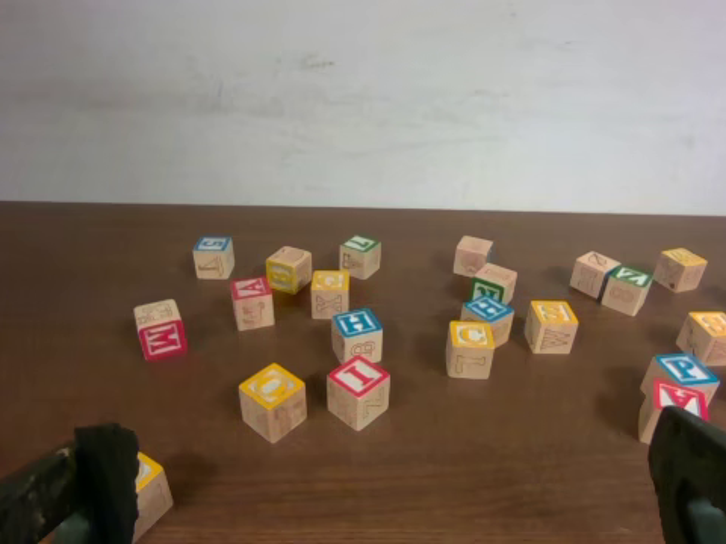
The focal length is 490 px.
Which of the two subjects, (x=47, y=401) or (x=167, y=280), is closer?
(x=47, y=401)

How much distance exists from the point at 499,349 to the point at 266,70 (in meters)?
0.40

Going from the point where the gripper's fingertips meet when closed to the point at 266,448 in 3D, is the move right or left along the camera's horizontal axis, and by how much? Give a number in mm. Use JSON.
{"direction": "left", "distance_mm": 61}

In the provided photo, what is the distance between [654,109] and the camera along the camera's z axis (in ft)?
1.88

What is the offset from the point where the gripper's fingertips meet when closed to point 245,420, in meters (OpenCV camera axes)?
(-0.078, 0.063, 0.226)

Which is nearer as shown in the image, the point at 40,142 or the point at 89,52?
the point at 89,52

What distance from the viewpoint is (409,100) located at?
57.1 cm

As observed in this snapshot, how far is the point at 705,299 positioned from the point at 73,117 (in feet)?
2.34

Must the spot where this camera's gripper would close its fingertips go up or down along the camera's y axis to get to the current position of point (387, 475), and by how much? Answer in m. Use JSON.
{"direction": "down", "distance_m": 0.086}

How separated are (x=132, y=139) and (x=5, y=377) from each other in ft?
1.11

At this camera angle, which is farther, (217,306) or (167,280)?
(167,280)

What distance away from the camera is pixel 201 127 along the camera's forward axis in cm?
58.9

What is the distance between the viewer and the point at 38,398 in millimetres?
339

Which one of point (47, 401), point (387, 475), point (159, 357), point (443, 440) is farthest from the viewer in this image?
point (159, 357)

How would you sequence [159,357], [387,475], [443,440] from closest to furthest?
[387,475] < [443,440] < [159,357]

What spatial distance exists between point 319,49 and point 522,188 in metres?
0.30

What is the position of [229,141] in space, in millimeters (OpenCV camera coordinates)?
(-161, -158, 597)

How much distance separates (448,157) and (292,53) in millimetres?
218

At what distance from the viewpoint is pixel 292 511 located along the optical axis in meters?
0.27

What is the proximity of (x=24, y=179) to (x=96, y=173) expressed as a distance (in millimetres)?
91

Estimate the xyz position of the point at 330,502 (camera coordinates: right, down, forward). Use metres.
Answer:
(-0.018, 0.128, 0.273)

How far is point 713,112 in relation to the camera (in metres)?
0.57

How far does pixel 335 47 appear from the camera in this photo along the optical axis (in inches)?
21.35

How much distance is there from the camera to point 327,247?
541 millimetres

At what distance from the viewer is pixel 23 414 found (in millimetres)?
325

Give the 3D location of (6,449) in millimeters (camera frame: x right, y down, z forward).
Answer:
(-216, 108, 301)

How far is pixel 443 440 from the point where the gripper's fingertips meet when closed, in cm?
23.4
